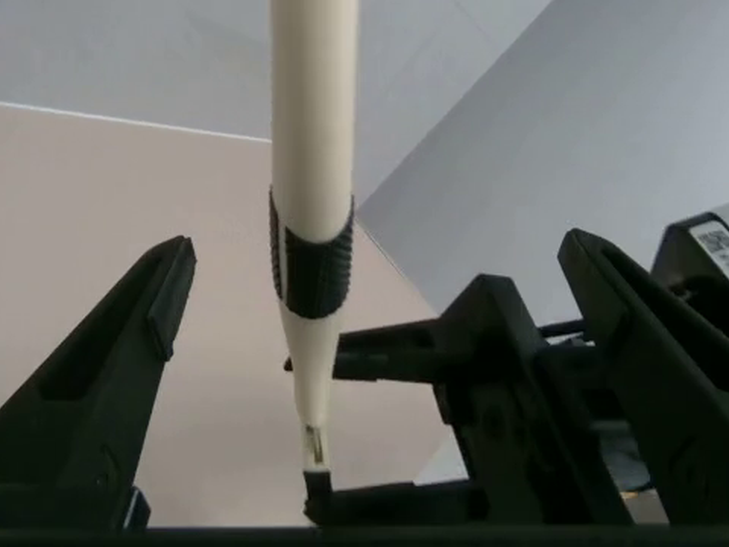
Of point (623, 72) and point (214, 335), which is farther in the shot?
point (623, 72)

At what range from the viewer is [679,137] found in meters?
0.962

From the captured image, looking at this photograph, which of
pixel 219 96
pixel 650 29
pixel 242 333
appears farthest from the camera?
pixel 650 29

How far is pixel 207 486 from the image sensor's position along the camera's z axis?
39.1 cm

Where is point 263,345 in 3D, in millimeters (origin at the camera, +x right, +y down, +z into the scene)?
(-113, 81, 549)

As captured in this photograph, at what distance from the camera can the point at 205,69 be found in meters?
0.685

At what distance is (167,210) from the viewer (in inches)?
22.97

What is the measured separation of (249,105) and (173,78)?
6.25 inches

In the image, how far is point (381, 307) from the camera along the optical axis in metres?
0.808

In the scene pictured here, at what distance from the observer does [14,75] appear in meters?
0.497

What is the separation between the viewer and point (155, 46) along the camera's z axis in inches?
23.56

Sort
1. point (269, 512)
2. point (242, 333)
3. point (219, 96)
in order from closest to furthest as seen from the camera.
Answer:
point (269, 512)
point (242, 333)
point (219, 96)

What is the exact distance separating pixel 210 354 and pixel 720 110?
1.000m

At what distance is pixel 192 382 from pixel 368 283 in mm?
425

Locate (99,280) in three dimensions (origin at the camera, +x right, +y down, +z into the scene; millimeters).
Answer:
(-245, 7, 447)

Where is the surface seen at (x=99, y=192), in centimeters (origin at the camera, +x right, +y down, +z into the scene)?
(-28.6, -8.7, 52.2)

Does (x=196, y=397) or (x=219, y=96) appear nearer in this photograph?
(x=196, y=397)

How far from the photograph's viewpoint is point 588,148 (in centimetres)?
102.9

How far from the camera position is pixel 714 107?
3.079ft

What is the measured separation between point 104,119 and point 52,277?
0.937ft

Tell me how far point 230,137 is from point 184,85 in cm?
13.8

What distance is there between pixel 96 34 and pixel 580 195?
0.898 meters

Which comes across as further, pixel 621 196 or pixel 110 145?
pixel 621 196
